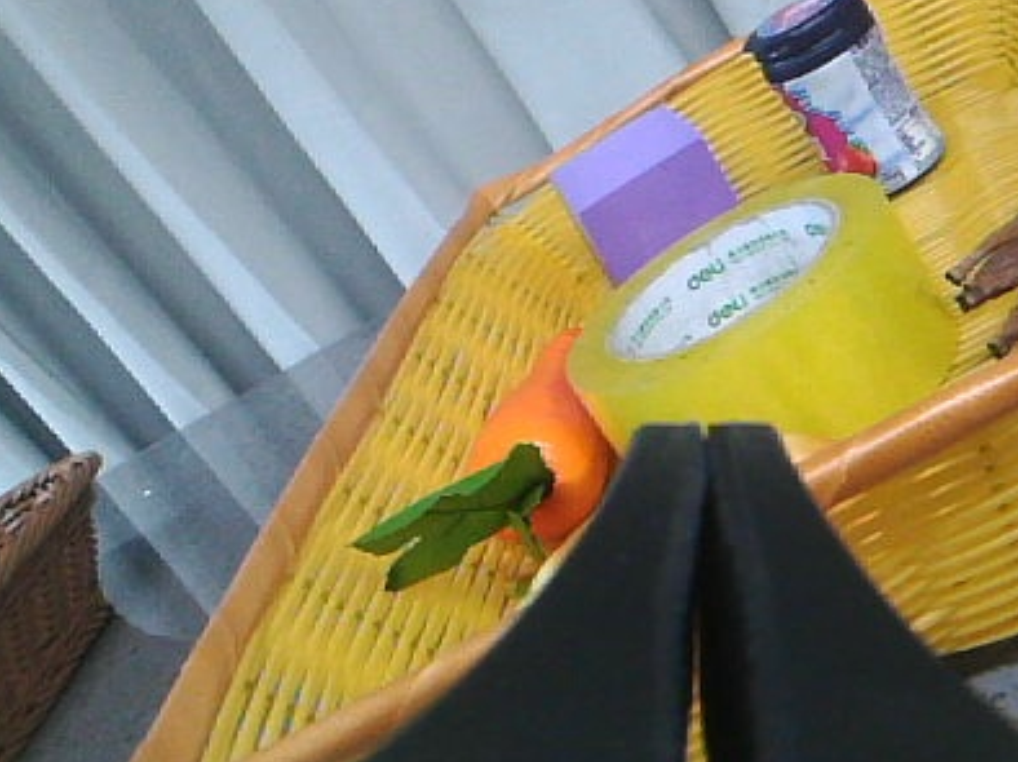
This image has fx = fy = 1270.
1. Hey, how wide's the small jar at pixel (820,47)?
4.0 centimetres
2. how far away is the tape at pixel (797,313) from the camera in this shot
33.6 centimetres
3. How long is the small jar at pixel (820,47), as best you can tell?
8.2 centimetres
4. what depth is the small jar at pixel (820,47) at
47.0 centimetres
